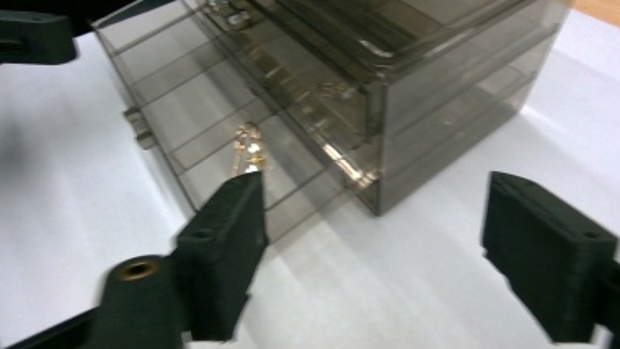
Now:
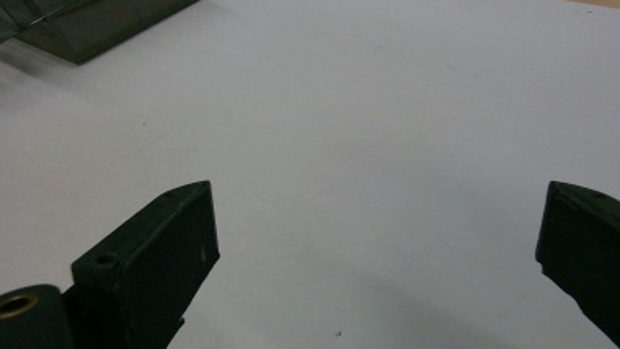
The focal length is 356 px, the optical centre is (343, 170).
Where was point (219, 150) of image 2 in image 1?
out of view
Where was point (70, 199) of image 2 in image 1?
out of view
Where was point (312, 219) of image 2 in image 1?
out of view
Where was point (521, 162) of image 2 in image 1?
out of view
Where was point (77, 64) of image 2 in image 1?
[372, 212]
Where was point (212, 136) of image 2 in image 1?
out of view
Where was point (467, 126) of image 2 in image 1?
out of view
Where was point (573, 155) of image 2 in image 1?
out of view
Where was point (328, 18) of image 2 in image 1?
out of view
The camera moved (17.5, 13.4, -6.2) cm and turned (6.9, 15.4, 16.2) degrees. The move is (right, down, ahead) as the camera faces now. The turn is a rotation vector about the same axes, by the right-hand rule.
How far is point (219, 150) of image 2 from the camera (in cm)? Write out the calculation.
In image 1: out of view, so can't triangulate
Depth by eye ~ 20.3 cm
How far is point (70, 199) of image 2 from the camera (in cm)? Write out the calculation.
In image 1: out of view, so can't triangulate
Depth by eye ~ 18.3 cm
